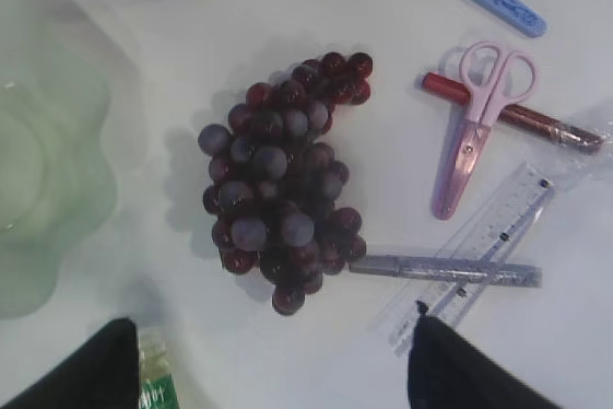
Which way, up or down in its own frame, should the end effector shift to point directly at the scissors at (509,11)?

It's up in the gripper's frame.

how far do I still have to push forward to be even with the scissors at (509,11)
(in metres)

Around 0.312 metres to go.

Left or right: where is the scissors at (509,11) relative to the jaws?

It's right for the scissors at (509,11).

